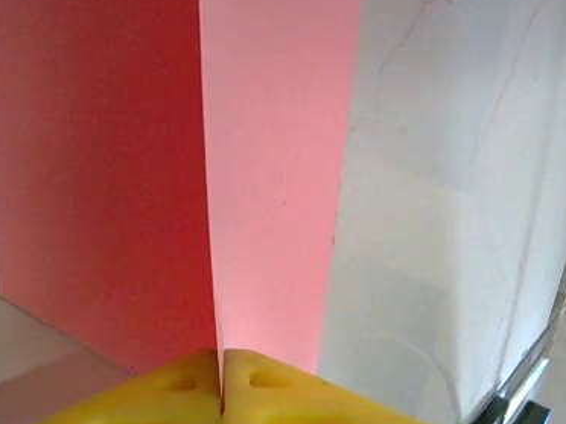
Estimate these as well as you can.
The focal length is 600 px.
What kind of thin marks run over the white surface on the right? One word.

Cracks

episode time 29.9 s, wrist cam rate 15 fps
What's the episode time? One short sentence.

The episode time is 29.9 s.

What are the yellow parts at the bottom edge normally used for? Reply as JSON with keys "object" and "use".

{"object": "yellow gripper fingers", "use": "grasping and holding objects"}

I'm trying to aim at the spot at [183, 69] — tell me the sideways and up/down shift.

Left: 0.5 cm; up: 4.9 cm

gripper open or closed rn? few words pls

Closed, or very nearly

